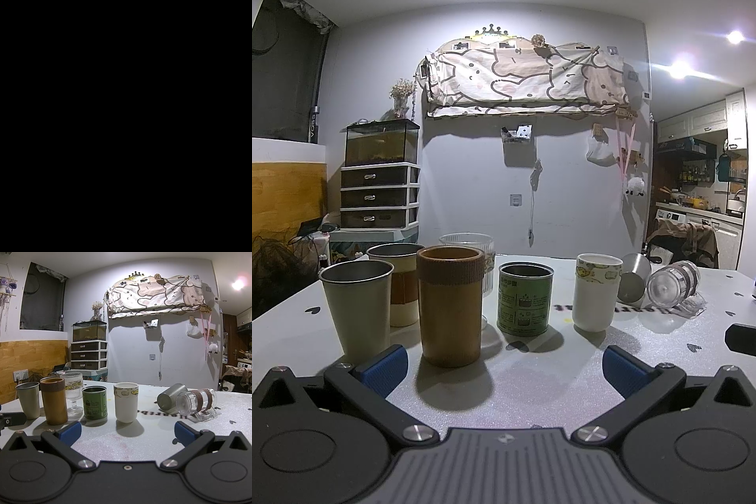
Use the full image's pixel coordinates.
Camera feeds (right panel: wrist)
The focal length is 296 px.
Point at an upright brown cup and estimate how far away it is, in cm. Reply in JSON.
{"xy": [451, 307], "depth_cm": 29.1}
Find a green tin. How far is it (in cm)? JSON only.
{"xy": [526, 298], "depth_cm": 37.1}
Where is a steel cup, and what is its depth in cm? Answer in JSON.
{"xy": [635, 277], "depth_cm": 49.1}
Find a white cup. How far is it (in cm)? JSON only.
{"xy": [597, 292], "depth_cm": 37.4}
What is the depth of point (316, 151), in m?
1.20
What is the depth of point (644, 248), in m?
1.40
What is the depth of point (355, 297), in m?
0.26
